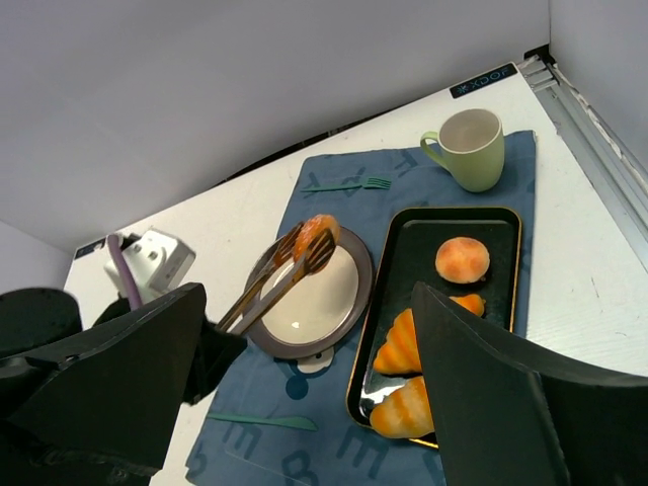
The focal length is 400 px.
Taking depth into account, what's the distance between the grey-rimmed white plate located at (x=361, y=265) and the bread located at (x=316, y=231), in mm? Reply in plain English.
The grey-rimmed white plate located at (x=361, y=265) and the bread located at (x=316, y=231) sit about 135 mm from each other.
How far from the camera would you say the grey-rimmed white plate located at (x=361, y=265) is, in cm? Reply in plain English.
The depth of the grey-rimmed white plate located at (x=361, y=265) is 58.6 cm.
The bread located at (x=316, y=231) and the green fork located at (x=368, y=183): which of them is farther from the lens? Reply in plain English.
Comparing the bread located at (x=316, y=231) with the green fork located at (x=368, y=183), the object at greater depth is the green fork.
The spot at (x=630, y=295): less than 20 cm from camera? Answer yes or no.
no
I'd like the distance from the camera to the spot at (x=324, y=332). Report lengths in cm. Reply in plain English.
Along the camera's viewing axis, the spot at (x=324, y=332) is 56.6 cm out.
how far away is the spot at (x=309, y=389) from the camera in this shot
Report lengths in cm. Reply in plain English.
The spot at (x=309, y=389) lies at roughly 54.3 cm from the camera.
